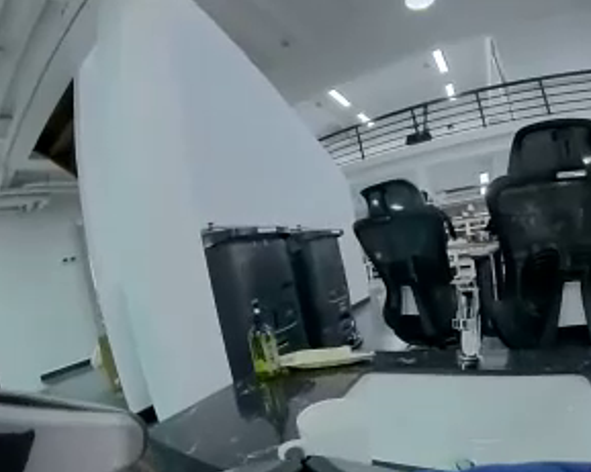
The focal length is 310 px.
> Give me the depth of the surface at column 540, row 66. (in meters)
4.756
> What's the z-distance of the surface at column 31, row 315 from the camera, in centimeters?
315.5
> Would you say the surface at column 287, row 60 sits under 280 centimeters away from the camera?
no
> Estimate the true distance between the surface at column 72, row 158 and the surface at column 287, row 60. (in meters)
5.059
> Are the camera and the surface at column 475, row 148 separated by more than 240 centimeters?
yes
